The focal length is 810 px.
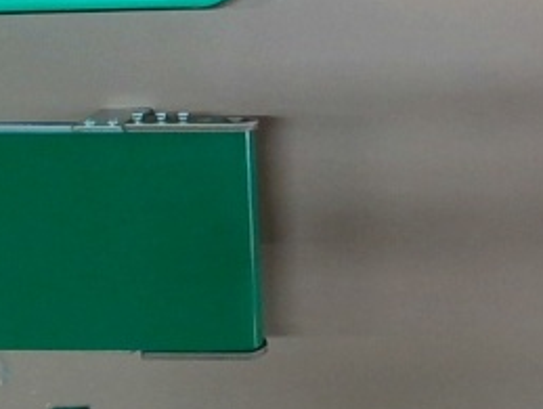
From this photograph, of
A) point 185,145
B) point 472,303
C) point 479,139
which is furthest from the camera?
point 472,303

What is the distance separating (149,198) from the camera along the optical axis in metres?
0.535

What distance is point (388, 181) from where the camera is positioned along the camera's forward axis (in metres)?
0.577

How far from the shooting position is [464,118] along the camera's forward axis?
0.555m

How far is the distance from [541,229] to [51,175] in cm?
33.6

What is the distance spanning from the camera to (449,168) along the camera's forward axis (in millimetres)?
567

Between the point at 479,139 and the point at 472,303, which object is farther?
the point at 472,303

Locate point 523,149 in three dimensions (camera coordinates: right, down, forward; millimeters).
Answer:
(177, -38, 556)

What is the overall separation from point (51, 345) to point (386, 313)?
9.16 inches

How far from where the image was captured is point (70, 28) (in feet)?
1.900

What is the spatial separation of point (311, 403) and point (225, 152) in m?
0.229

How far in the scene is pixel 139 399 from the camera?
65.9cm

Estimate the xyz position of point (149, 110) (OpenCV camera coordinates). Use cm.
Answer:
(-8.4, -6.7, 58.8)

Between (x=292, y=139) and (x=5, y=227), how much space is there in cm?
19.5

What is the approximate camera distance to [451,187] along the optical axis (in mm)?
571

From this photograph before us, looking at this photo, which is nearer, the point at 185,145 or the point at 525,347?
the point at 185,145

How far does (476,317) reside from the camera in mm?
598

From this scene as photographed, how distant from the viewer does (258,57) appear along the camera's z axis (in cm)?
56.5

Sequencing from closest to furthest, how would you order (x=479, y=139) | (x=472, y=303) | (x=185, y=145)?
(x=185, y=145), (x=479, y=139), (x=472, y=303)

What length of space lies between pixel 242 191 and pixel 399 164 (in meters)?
0.119

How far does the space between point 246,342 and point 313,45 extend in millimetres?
206

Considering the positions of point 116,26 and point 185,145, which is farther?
point 116,26

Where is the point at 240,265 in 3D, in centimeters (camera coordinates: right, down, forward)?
(-1.9, 3.9, 54.3)
